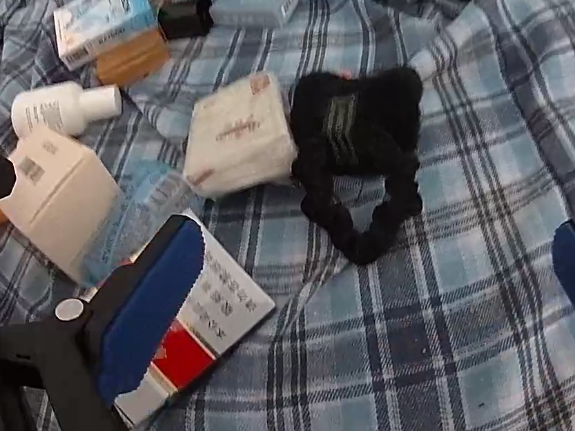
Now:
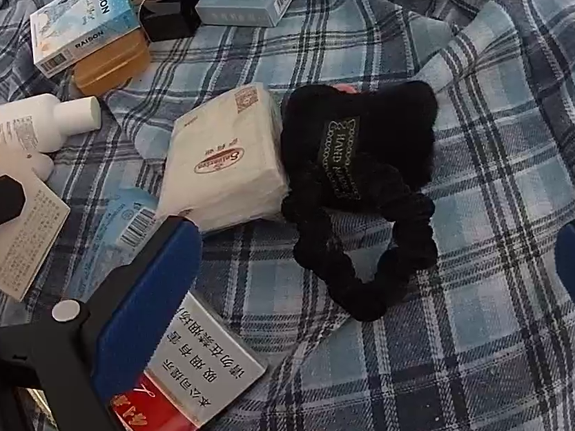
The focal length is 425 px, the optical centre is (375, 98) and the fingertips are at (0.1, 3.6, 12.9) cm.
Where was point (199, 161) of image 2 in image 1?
[220, 132]
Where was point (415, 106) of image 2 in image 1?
[404, 87]
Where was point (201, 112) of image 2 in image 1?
[218, 95]
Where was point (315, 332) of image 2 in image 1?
[318, 275]
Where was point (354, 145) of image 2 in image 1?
[353, 117]
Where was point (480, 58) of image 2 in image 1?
[460, 53]
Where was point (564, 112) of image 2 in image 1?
[533, 97]
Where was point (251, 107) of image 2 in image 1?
[264, 89]
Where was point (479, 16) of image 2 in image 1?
[460, 17]
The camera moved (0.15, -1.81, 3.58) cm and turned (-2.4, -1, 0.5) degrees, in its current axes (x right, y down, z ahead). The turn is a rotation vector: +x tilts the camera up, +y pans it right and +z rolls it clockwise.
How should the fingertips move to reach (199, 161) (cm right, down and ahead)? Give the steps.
Same point in image 1: (220, 132)
Lens distortion: noticeable, but triangulation still works here
Corrected for the turn = (220, 132) rotated by (2.4, 1, -0.5) degrees = (229, 115)
Parallax in y = 115 - 161 = -46 px
Pixels from centre = 115 - 98 = 17 px
Depth = (focal length · move down - pixels from centre · move ahead) / parallax = (425 · (-1.81) - 17 · 3.58) / (-46) = (-769.25 - 60.86) / (-46) = -830.11 / (-46) = 18.0 cm
Right of the camera ≈ -8.0 cm
Down from the camera ≈ 2.9 cm
Offset = (right, down, depth) - fingertips = (-8.0, 2.9, 18.0) - (0.1, 3.6, 12.9) = (-8.1, -0.7, 5.1) cm
Would closing now pinch that exact spot? no
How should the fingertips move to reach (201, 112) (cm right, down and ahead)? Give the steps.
Same point in image 1: (218, 95)
Lens distortion: small
Corrected for the turn = (218, 95) rotated by (2.4, 1, -0.5) degrees = (226, 79)
Parallax in y = 79 - 112 = -33 px
Pixels from centre = 79 - 98 = -19 px
Depth = (focal length · move down - pixels from centre · move ahead) / parallax = (425 · (-1.81) - (-19) · 3.58) / (-33) = (-769.25 - (-68.02)) / (-33) = -701.23 / (-33) = 21.2 cm
Right of the camera ≈ -9.2 cm
Down from the camera ≈ 0.7 cm
Offset = (right, down, depth) - fingertips = (-9.2, 0.7, 21.2) - (0.1, 3.6, 12.9) = (-9.3, -2.9, 8.3) cm
Would closing now pinch that exact spot? no
